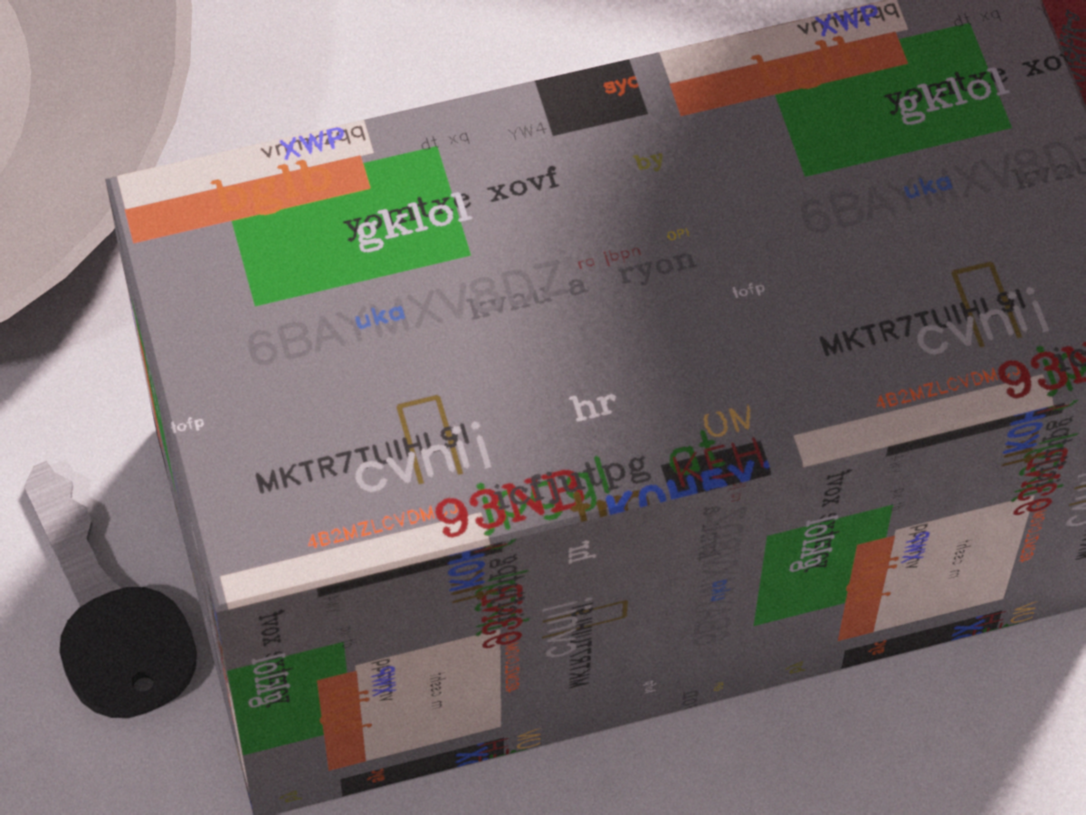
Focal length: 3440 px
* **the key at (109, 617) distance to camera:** 624 mm
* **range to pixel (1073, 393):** 548 mm
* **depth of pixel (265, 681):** 558 mm
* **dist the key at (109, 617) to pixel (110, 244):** 80 mm
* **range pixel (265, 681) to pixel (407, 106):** 160 mm
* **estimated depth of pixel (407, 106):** 679 mm
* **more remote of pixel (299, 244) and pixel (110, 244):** Pixel (110, 244)
